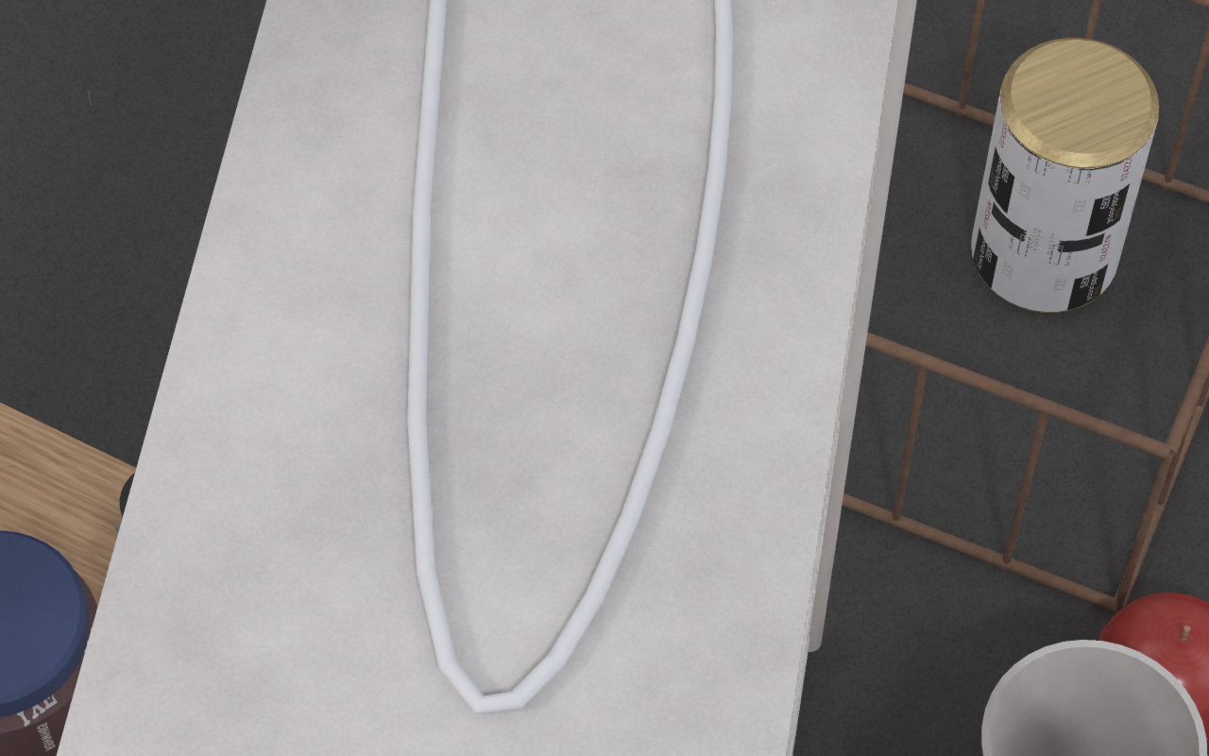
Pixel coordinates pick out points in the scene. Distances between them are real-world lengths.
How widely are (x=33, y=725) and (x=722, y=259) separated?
52.7 cm

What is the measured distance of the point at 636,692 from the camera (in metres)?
0.668

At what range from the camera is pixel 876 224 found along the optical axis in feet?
3.291

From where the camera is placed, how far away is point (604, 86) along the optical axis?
750mm

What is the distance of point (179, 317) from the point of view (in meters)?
0.716

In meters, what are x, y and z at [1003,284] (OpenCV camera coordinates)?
(0.176, -0.041, 1.357)

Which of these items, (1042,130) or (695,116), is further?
(1042,130)

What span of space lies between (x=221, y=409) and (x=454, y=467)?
0.056 meters

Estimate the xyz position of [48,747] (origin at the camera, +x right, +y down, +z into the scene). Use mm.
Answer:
(-214, 142, 1184)

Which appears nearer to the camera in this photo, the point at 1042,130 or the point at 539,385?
the point at 539,385

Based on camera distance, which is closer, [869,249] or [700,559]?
[700,559]

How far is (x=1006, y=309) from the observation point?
53.84 inches

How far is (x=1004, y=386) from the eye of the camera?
1.187 meters

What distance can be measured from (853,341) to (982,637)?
261 mm

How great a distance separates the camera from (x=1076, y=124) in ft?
4.166

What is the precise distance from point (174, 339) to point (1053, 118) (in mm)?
635

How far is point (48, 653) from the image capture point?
1155 millimetres
